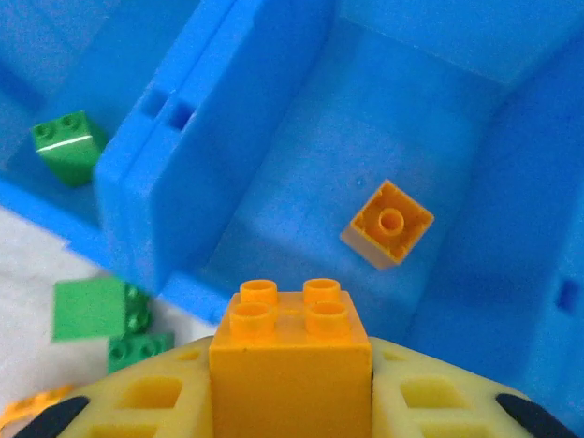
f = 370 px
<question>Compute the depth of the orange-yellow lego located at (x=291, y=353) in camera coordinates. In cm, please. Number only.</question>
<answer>6.8</answer>
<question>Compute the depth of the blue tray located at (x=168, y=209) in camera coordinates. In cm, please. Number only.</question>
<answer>14.3</answer>
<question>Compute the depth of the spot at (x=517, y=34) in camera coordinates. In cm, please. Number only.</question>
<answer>21.4</answer>
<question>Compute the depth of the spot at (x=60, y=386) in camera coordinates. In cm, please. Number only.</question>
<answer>21.3</answer>
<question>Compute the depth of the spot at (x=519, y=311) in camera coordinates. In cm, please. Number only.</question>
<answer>12.6</answer>
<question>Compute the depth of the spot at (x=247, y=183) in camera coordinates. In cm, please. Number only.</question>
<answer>23.2</answer>
